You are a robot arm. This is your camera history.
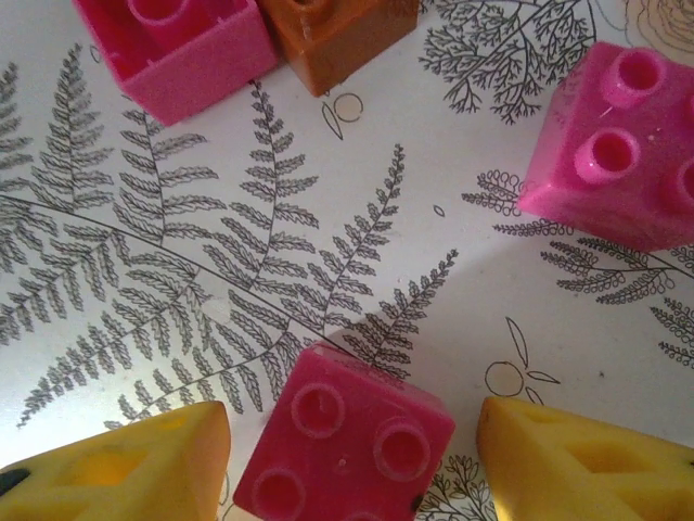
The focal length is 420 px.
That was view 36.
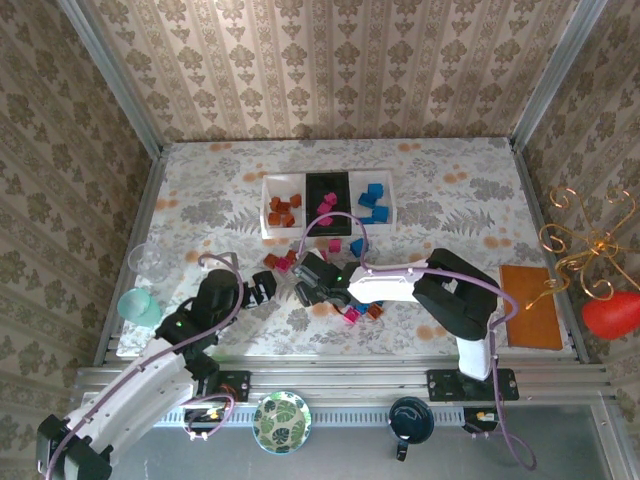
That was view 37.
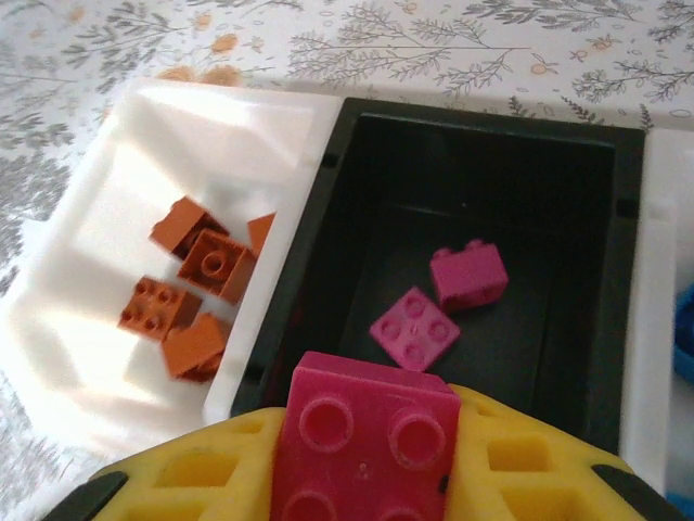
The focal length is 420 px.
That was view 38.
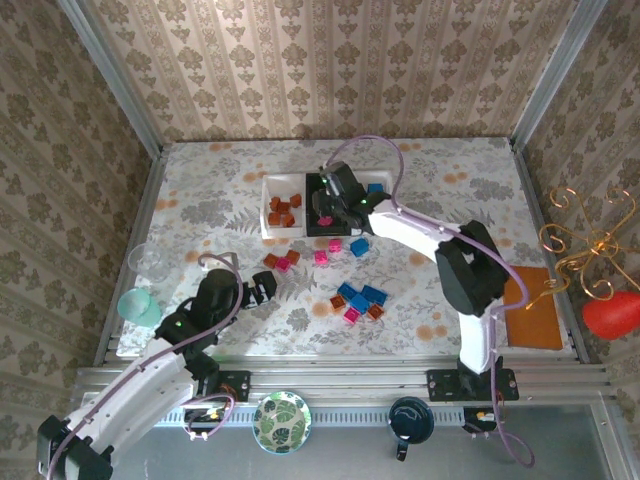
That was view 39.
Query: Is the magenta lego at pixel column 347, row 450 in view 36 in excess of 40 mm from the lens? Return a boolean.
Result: True
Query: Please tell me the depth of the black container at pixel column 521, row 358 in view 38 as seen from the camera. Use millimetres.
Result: 205
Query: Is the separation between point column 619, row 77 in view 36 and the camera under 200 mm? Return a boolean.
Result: True
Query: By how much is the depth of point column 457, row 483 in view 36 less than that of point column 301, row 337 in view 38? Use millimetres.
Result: 77
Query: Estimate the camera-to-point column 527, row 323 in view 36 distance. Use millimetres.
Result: 95
